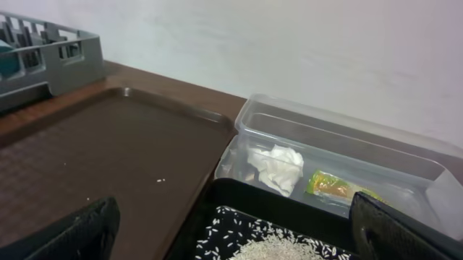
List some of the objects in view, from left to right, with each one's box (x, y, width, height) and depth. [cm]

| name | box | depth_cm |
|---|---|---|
| brown serving tray | [0, 88, 234, 172] | 37.0 |
| gray plastic basket | [0, 11, 104, 100] | 44.2 |
| black tray | [165, 178, 192, 82] | 28.0 |
| clear plastic container | [216, 94, 247, 141] | 37.7 |
| crumpled white tissue | [247, 144, 57, 53] | 35.3 |
| yellow green snack packet | [306, 170, 80, 36] | 33.7 |
| crumpled white tissue | [426, 170, 37, 70] | 34.4 |

